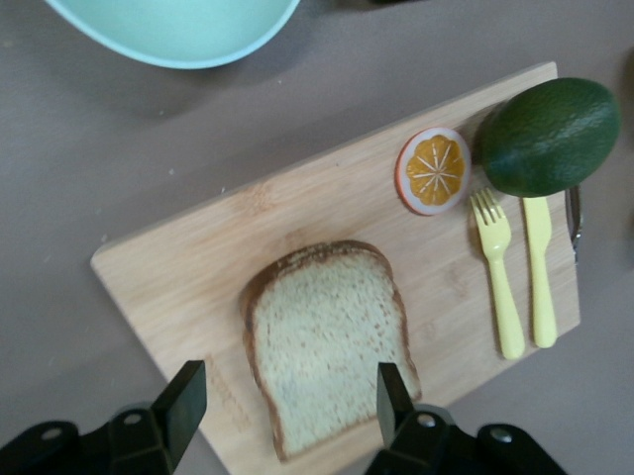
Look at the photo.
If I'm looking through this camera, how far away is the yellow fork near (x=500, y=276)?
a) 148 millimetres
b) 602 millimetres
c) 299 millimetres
c
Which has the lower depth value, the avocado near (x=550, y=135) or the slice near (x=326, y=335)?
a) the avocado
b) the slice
a
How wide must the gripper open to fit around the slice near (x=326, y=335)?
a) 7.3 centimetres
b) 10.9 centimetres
b
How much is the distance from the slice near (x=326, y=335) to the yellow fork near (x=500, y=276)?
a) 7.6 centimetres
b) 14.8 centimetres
b
